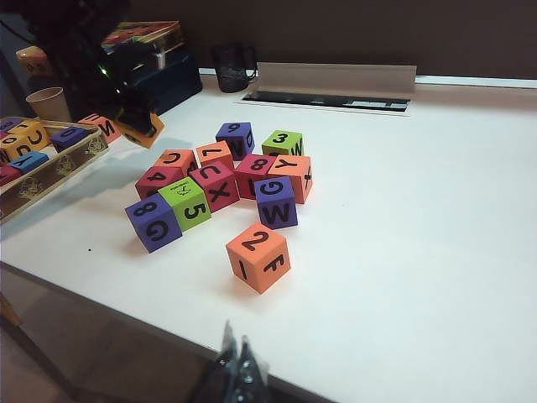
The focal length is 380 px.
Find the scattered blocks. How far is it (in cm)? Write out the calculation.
Location: (222, 180)
Endpoints: (207, 165), (228, 206)
Span in pixels = √((228 - 207)² + (206 - 165)²) = 46 px
Real span ≈ 6.8 cm
Distance = focal length · real span / span in pixels = 380 · 6.8 / 46 = 56.2 cm
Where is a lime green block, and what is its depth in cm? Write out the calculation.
Location: (283, 143)
Endpoints: (263, 143), (303, 143)
Span in pixels = 303 - 263 = 40 px
Real span ≈ 6.6 cm
Distance = focal length · real span / span in pixels = 380 · 6.6 / 40 = 62.7 cm
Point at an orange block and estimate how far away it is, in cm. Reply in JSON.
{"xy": [258, 257], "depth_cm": 41.5}
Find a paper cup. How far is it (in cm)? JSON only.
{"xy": [45, 102], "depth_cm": 81.0}
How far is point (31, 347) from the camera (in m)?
1.118
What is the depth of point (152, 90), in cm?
85.1
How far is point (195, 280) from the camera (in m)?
0.470
